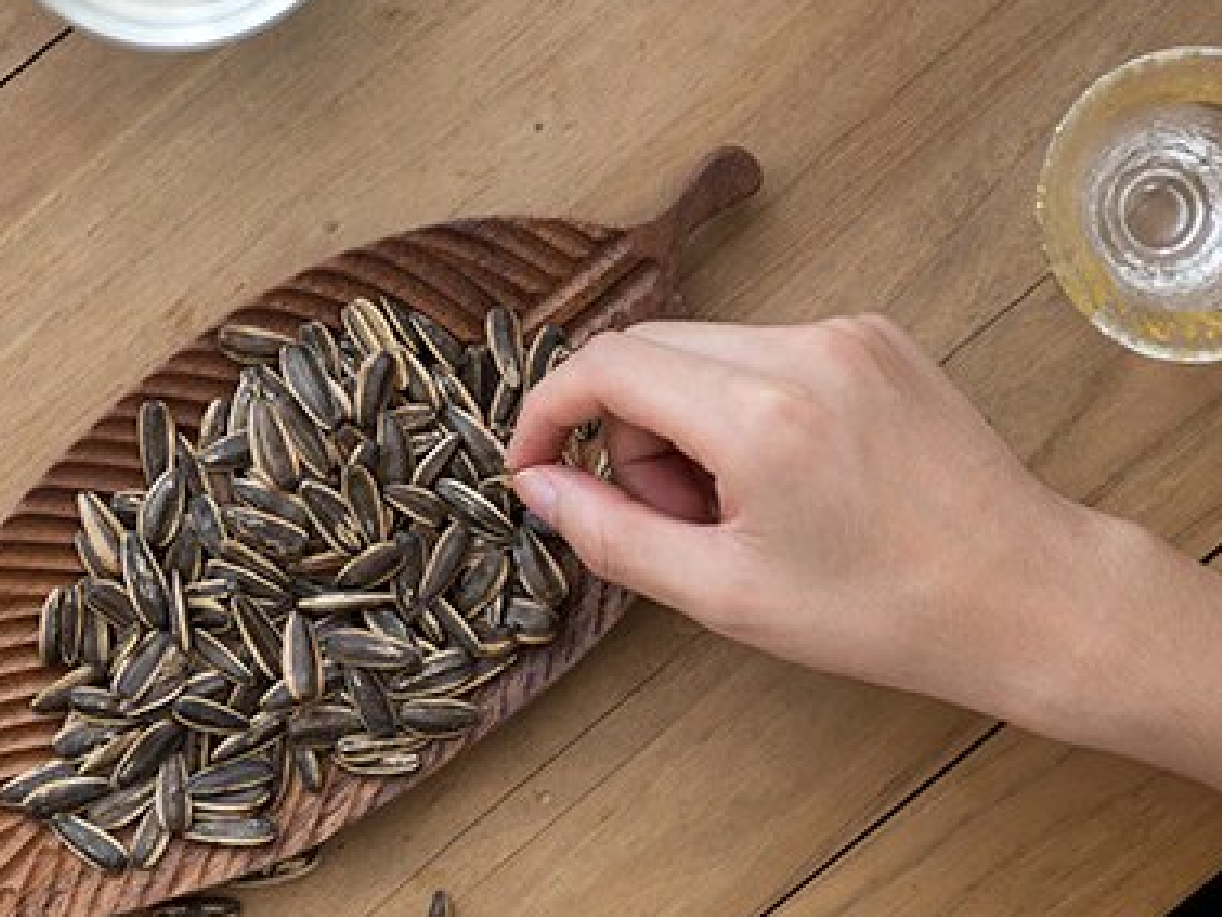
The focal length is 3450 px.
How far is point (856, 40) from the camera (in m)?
0.83
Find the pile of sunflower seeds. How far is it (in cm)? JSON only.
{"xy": [294, 586], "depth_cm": 83.3}
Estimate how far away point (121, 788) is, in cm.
82.8
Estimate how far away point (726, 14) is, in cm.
83.2
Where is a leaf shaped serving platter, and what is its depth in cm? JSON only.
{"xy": [34, 557], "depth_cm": 82.5}
